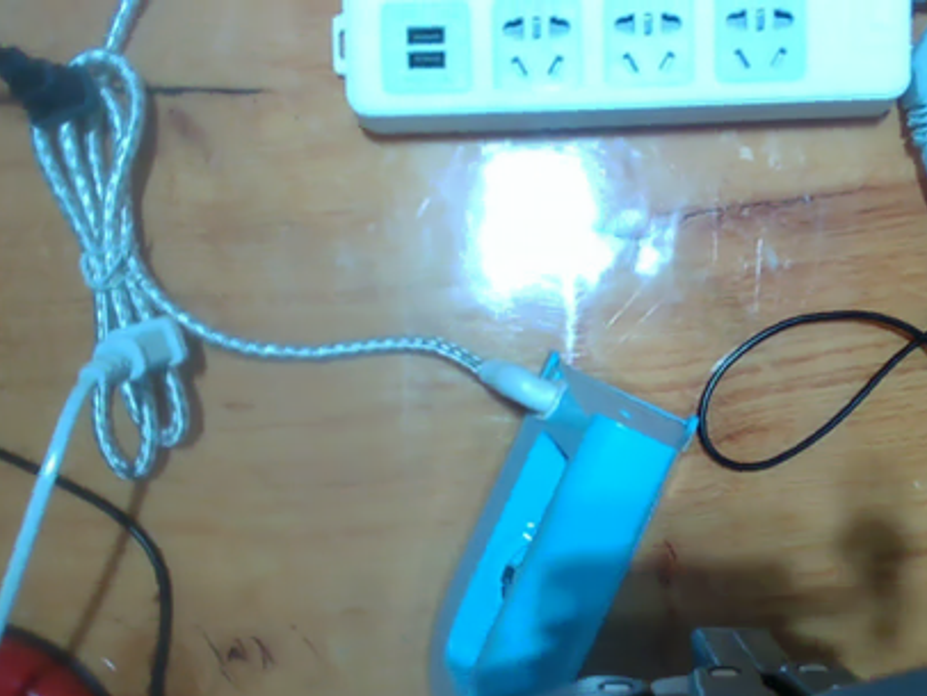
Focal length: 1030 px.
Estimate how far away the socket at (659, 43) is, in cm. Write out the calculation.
Actual size ≈ 3.3 cm
Edge pixels: (606, 43), (695, 43)
Size in the image = 695 − 606 = 89 px
Depth = focal length × actual size ÷ size in the image = 1030 × 3.3 ÷ 89 = 38.2 cm
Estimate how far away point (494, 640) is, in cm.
35.3
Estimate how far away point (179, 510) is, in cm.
43.0
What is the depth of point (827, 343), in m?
0.426
